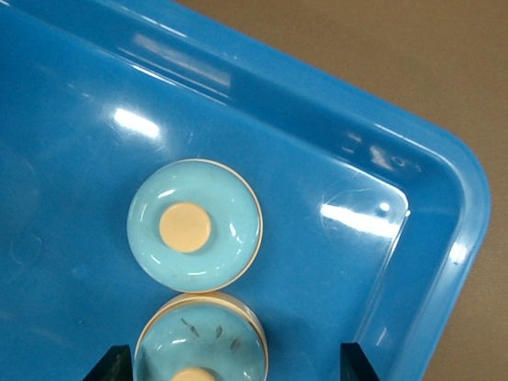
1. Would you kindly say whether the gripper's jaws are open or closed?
Open
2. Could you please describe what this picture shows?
Two glossy pale blue circular items with cream knobs sit in a shiny blue tray on a brown surface, with the dark tips of a gripper at the bottom edge.
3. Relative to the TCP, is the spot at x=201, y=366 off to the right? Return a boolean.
False
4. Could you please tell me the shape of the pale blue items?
Round
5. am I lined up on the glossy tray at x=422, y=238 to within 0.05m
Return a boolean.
False
